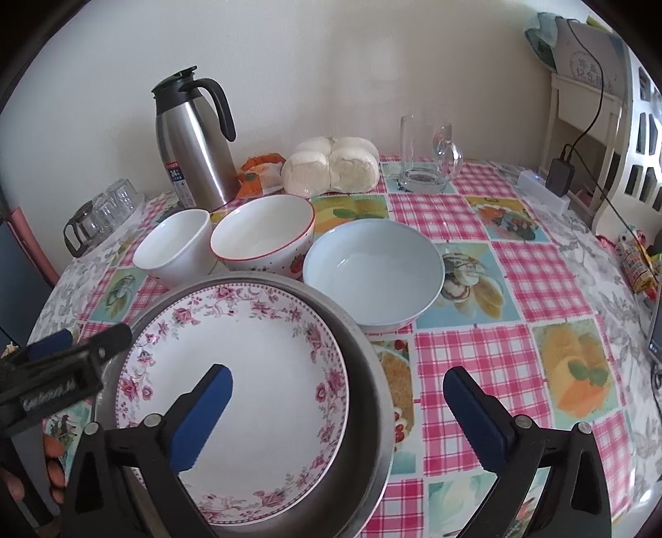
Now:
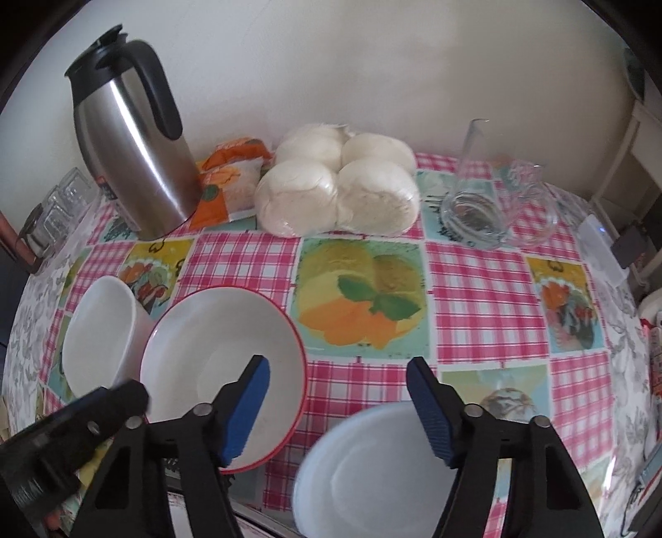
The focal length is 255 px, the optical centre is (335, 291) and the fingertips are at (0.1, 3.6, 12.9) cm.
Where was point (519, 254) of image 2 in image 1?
[458, 195]
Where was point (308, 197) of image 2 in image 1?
[313, 167]
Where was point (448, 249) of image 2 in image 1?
[403, 195]
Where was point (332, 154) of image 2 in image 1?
[325, 149]
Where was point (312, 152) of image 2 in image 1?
[314, 147]
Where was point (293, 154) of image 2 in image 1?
[302, 149]
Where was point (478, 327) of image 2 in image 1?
[425, 224]
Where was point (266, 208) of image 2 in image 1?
[289, 175]
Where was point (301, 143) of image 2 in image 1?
[306, 144]
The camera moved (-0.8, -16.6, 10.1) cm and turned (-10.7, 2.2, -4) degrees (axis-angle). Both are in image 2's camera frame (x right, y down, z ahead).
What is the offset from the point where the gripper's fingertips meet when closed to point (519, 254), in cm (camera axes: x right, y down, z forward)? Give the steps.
In image 1: (458, 195)
Lens distortion: too large to triangulate
Estimated depth ~ 22.9 cm
Right of the camera ~ 20.7 cm
Down from the camera ~ -4.2 cm
Offset = (right, down, depth) - fingertips = (20.7, -4.2, 22.9) - (0.1, 3.6, 12.9) = (20.6, -7.8, 10.0) cm
Is that point where the fingertips would close? no
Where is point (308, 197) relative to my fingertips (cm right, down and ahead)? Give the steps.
In image 1: (313, 167)
Lens distortion: too large to triangulate
Estimated depth ~ 19.6 cm
Right of the camera ~ -2.2 cm
Down from the camera ~ -7.6 cm
Offset = (right, down, depth) - fingertips = (-2.2, -7.6, 19.6) - (0.1, 3.6, 12.9) = (-2.3, -11.2, 6.7) cm
Is that point where the fingertips would close? no
